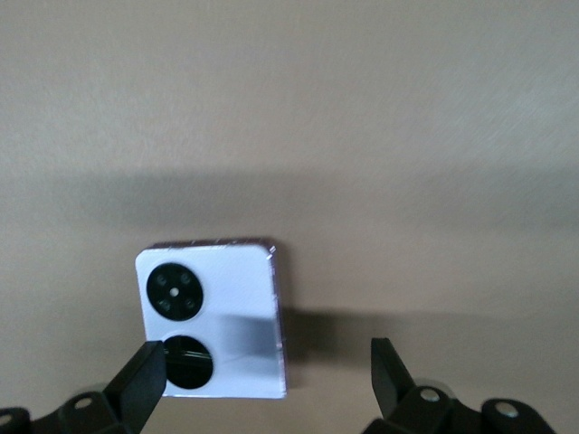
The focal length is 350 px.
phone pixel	(213, 314)
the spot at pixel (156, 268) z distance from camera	16.9 cm
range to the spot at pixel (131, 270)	19.9 cm
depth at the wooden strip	wooden strip not visible
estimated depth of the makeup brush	not in frame
